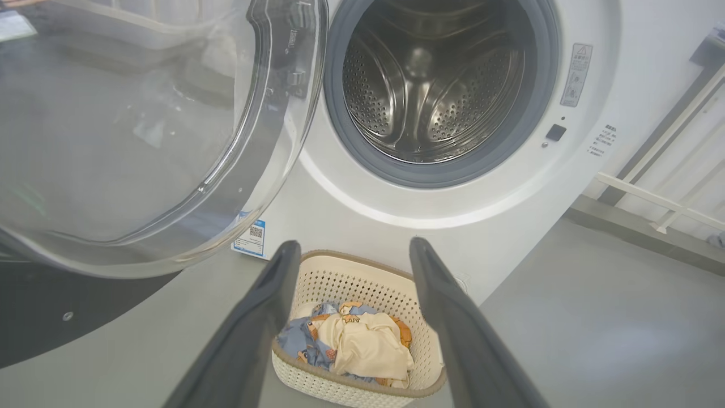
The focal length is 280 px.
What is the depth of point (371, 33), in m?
0.37
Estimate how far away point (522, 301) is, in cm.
75.4
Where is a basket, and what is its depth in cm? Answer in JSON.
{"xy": [341, 278], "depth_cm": 55.4}
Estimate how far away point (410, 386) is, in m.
0.46
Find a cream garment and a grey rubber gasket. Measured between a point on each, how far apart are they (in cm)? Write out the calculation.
Cream garment: at (363, 338), depth ≈ 45.7 cm
Grey rubber gasket: at (449, 173), depth ≈ 46.2 cm
Gap in the image plane ≈ 30.3 cm
Depth gap = 46.2 − 45.7 = 0.5 cm
Distance = √(gap in the image plane² + depth gap²) = √(30.3² + 0.5²) = 30.3 cm
